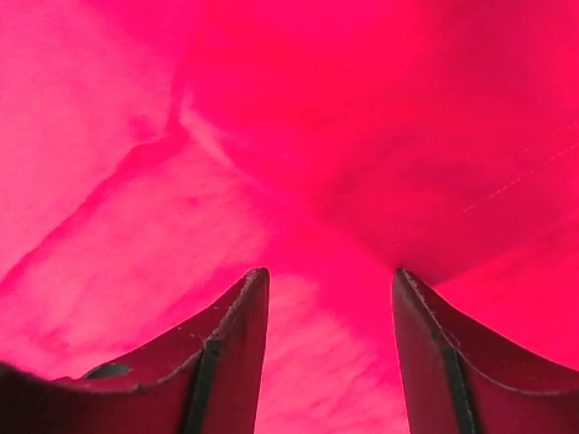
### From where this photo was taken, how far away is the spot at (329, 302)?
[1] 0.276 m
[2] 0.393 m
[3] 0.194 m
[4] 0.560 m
3

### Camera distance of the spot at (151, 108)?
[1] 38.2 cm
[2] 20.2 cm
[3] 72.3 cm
2

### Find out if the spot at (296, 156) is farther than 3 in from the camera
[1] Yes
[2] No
1

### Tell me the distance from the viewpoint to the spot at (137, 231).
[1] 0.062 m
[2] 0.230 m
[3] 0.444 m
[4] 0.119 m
2

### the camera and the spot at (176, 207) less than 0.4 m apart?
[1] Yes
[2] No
1

